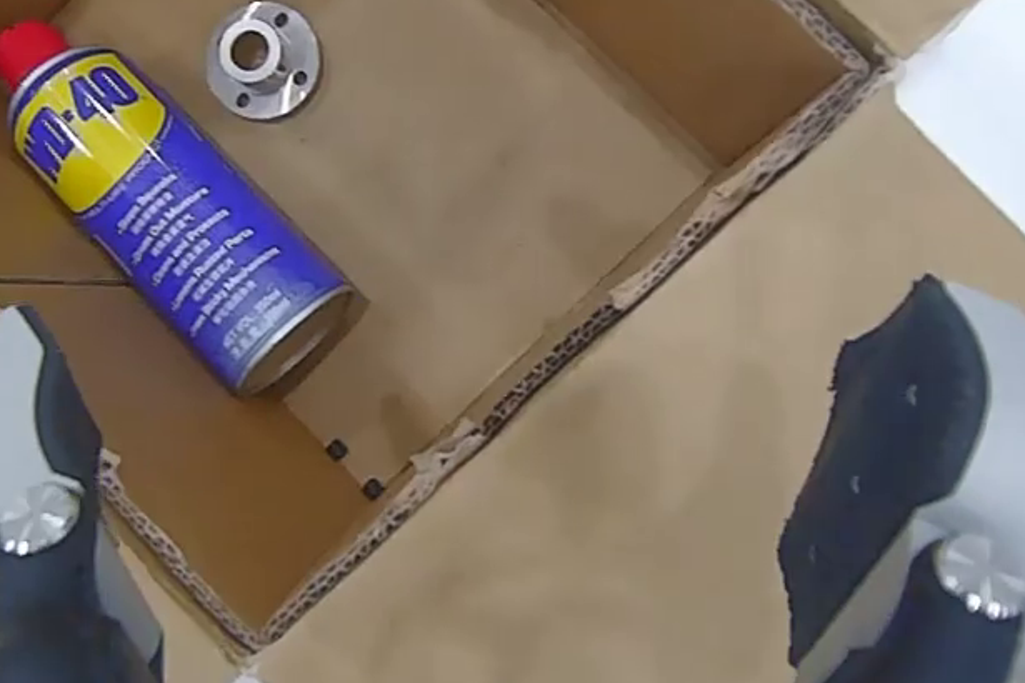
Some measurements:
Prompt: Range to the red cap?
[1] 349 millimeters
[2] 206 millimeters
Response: [1] 349 millimeters

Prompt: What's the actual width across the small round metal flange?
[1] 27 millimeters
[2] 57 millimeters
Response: [2] 57 millimeters

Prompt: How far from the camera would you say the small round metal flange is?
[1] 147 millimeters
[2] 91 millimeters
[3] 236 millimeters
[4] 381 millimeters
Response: [4] 381 millimeters

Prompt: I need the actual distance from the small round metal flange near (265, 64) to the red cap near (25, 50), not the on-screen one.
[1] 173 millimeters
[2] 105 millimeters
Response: [2] 105 millimeters

